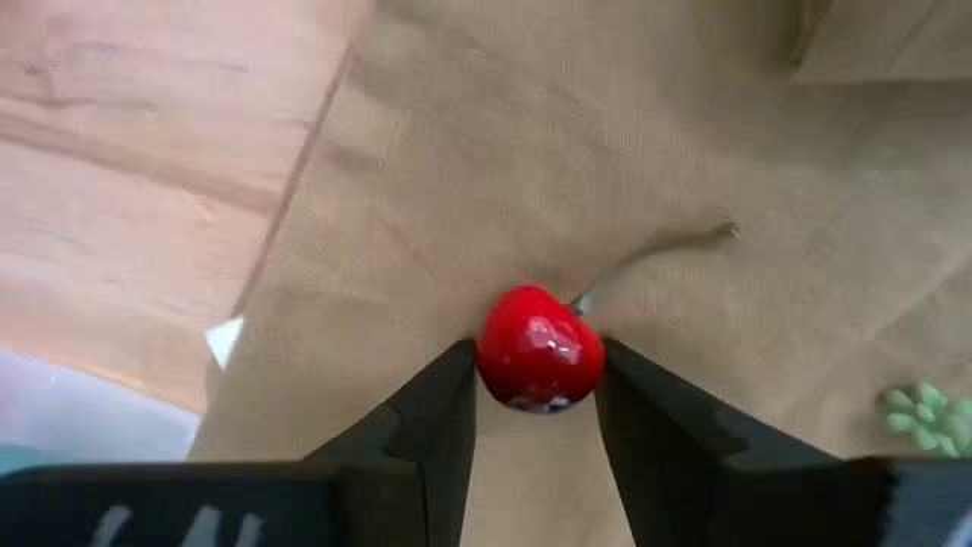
Ignore everything else; how wide is the red cherry at x=541, y=350?
Options: 0.025m | 0.084m | 0.014m | 0.046m
0.025m
Range to the thin stem at x=653, y=249?
Options: 0.185m | 0.097m
0.097m
